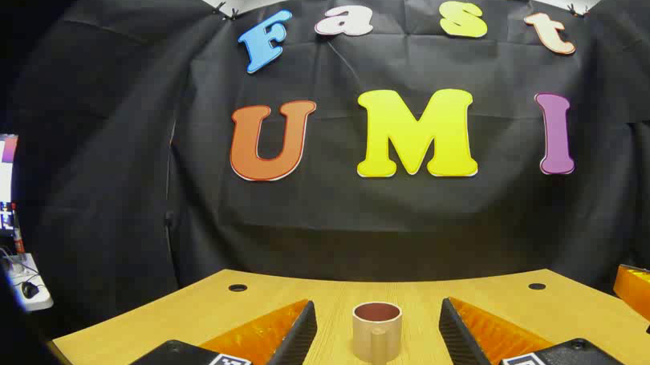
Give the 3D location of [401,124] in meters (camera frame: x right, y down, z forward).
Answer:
(0.203, -0.183, 0.663)

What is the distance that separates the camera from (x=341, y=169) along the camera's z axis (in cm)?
69.1

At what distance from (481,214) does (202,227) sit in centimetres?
84.4

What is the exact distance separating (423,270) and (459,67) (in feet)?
2.31

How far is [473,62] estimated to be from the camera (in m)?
0.63

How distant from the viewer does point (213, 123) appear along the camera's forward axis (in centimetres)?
78.9

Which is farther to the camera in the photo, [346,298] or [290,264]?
[290,264]

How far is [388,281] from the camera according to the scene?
2.091ft

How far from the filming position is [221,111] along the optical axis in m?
0.79

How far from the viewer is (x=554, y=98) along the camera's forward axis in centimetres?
52.4

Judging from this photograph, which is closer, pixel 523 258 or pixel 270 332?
pixel 270 332

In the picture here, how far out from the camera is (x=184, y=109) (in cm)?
81.8

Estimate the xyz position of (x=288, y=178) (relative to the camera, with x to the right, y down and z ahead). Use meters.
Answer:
(-0.104, -0.013, 0.721)

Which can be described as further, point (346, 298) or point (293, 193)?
point (293, 193)

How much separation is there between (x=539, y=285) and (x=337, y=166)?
65.8cm

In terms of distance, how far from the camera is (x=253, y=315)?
17.35 inches

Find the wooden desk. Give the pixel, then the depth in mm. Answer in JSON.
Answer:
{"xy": [578, 314], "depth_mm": 240}

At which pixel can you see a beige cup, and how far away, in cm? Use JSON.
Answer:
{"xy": [377, 334], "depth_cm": 25.7}
